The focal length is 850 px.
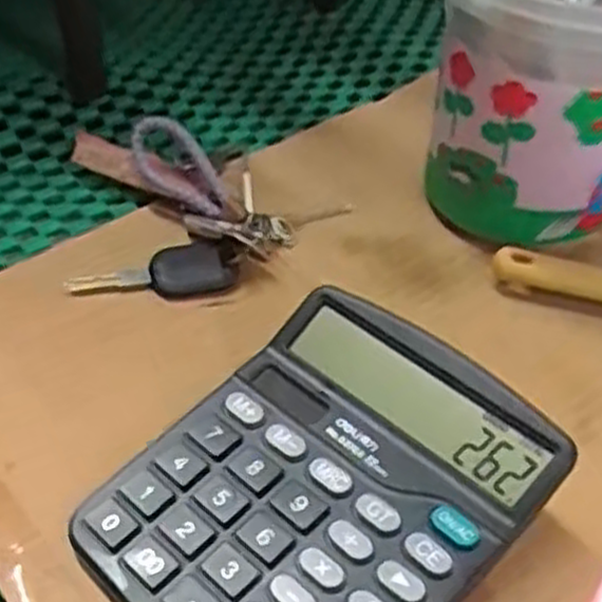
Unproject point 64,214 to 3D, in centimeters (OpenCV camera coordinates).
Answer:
(-12.5, -4.5, 44.6)

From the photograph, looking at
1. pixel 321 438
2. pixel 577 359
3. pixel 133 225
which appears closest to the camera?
pixel 321 438

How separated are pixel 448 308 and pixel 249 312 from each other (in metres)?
0.090

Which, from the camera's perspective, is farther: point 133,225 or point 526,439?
point 133,225

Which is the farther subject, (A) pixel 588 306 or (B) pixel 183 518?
(A) pixel 588 306

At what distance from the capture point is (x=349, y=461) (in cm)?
30.6

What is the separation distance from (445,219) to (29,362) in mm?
223

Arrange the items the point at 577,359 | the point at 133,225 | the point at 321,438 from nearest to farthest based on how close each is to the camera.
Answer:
the point at 321,438, the point at 577,359, the point at 133,225

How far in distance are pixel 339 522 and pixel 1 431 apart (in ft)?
0.472

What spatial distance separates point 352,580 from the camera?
27.6 cm

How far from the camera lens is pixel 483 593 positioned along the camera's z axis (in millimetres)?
299

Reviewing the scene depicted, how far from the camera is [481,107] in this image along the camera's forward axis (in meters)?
0.400

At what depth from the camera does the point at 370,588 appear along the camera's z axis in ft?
0.899

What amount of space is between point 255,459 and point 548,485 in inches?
3.93

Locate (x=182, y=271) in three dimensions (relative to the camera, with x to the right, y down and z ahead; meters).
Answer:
(-0.057, -0.013, 0.403)

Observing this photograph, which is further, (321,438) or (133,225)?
(133,225)

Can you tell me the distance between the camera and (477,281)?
0.424 meters

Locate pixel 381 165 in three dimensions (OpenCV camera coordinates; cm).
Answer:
(4.1, -7.1, 48.1)

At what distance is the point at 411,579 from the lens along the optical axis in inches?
10.81

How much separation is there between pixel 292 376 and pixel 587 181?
0.171 m

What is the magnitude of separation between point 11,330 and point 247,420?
0.128 metres

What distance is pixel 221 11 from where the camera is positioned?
0.601 meters

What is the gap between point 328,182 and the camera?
0.467 m
